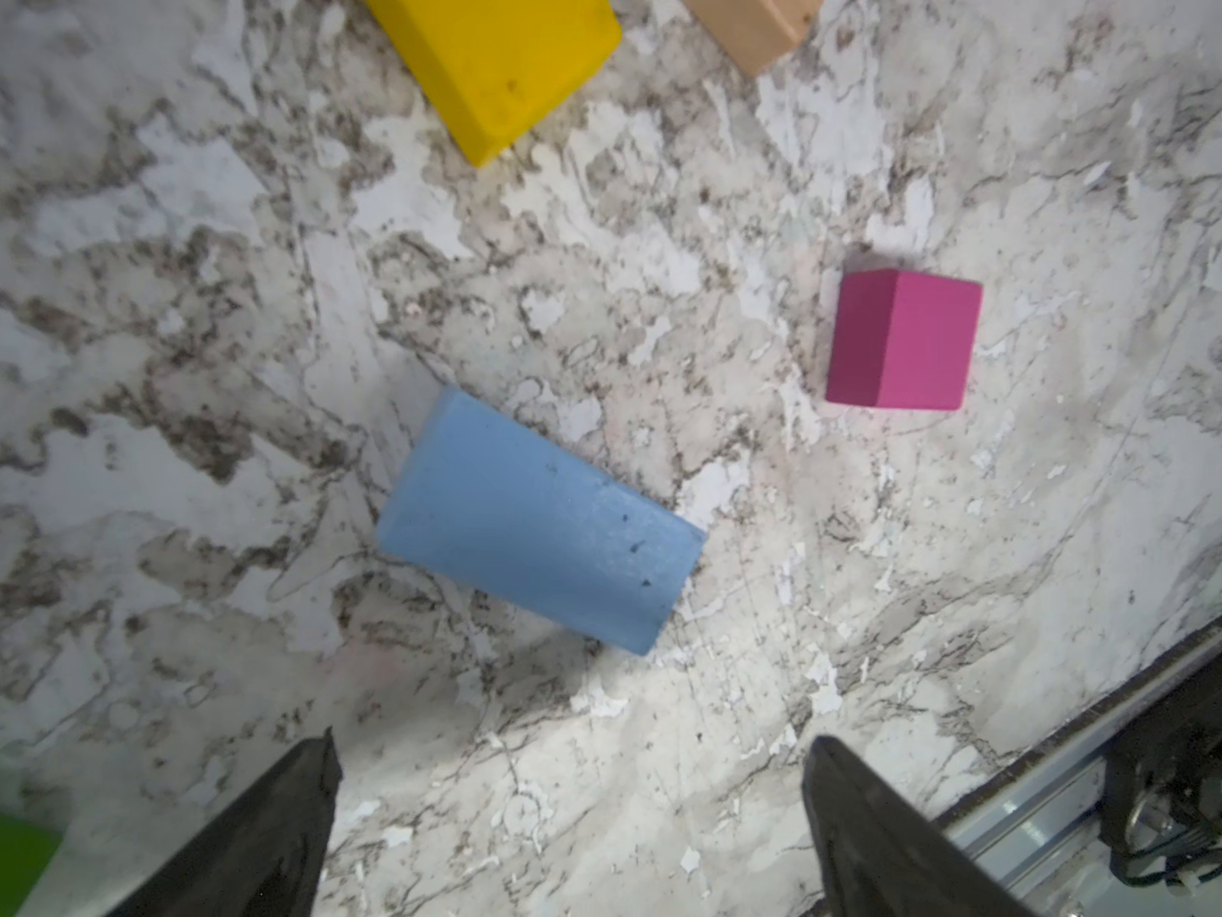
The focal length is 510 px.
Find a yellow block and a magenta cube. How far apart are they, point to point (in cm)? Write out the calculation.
Yellow block: at (499, 59), depth ≈ 8.0 cm
Magenta cube: at (906, 313), depth ≈ 11.8 cm
Offset in the image plane ≈ 9.3 cm
Depth offset = 11.8 - 8.0 = 3.8 cm
Straight-line distance = √(offset in the image plane² + depth offset²) = √(9.3² + 3.8²) = 10.0 cm
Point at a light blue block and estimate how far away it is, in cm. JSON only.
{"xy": [503, 513], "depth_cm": 9.4}
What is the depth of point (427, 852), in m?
0.12
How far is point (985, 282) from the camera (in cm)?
15.0
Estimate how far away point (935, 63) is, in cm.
12.9
